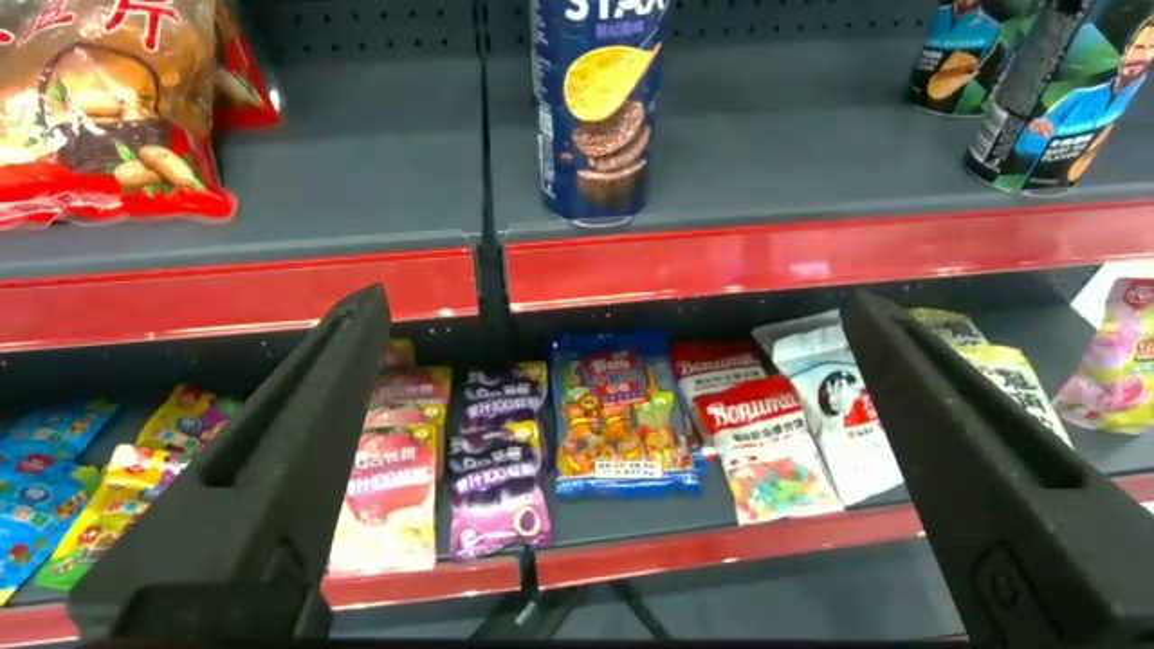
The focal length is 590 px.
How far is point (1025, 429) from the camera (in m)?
0.085
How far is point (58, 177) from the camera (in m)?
0.336
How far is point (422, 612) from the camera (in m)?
0.926
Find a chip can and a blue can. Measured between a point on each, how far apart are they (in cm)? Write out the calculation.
Chip can: pixel (1075, 74), depth ≈ 31.6 cm
Blue can: pixel (595, 35), depth ≈ 26.8 cm
Offset in the image plane ≈ 26.1 cm
Depth offset = 31.6 - 26.8 = 4.8 cm
Straight-line distance = √(offset in the image plane² + depth offset²) = √(26.1² + 4.8²) = 26.5 cm
